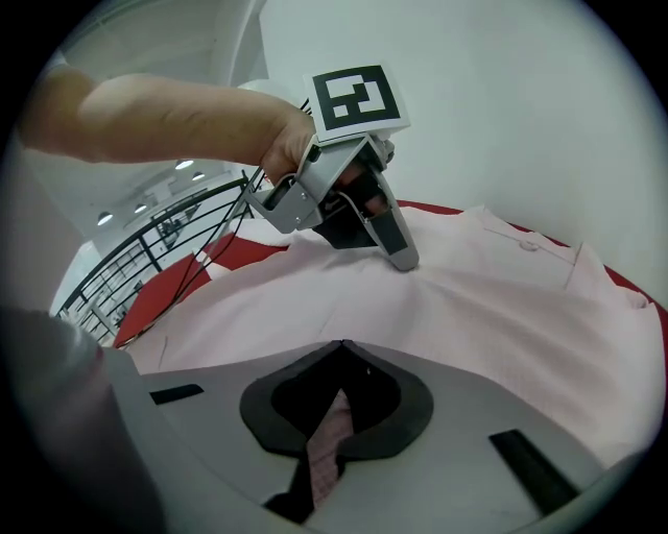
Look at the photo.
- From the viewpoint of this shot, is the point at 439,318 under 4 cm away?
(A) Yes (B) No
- B
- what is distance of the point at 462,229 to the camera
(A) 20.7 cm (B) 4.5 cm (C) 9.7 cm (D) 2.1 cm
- A
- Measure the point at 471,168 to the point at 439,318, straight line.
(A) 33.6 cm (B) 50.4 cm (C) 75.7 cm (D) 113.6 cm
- A
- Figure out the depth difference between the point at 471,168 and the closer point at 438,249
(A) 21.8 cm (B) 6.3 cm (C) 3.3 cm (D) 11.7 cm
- B
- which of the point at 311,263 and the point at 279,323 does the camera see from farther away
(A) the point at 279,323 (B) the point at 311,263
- B
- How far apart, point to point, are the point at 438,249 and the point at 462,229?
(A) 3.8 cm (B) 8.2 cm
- B
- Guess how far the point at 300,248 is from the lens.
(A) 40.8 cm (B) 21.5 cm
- B
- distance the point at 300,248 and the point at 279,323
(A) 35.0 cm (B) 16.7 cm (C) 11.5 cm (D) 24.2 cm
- C
